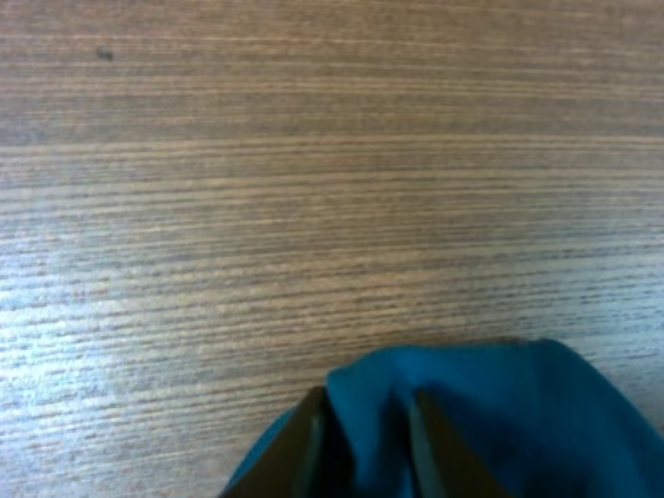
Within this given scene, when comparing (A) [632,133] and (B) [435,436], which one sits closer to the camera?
(B) [435,436]

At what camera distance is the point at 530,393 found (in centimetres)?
12.4

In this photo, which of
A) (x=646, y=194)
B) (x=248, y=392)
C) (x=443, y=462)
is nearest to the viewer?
(x=443, y=462)

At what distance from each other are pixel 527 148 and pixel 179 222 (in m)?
0.12

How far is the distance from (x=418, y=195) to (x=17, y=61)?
0.13 m

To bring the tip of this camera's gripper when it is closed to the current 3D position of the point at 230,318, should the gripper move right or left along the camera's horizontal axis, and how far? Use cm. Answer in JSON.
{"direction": "left", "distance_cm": 3.7}

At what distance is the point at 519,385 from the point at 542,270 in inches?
1.59

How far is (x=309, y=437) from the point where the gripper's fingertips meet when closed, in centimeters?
2.4

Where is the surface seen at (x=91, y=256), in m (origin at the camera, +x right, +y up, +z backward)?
(-0.067, -0.002, -0.133)

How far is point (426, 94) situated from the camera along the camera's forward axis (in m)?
0.15

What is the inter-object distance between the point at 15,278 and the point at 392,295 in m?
0.11

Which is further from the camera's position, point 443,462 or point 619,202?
point 619,202

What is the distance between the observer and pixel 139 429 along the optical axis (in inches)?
4.99

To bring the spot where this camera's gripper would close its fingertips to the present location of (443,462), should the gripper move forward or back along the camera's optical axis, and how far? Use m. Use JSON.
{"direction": "back", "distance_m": 0.032}

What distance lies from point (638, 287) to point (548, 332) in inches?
1.50

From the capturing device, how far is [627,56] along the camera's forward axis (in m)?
0.16

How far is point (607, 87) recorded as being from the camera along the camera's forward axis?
0.16 meters

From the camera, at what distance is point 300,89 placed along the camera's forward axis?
5.75 inches

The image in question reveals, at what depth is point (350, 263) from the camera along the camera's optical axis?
0.14 m

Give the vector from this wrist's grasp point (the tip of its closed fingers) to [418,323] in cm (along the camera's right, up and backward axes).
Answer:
(1.9, 1.1, -4.2)

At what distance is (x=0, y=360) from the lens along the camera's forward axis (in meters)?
0.13

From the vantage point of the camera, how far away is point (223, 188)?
0.14m

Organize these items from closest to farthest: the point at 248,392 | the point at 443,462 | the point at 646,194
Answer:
the point at 443,462 < the point at 248,392 < the point at 646,194

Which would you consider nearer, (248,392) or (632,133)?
(248,392)

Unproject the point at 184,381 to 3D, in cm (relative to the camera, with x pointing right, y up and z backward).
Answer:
(-4.1, -3.7, -13.0)

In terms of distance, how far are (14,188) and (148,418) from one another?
0.07 m

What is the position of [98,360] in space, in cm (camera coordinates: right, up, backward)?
(-6.4, -3.1, -12.9)
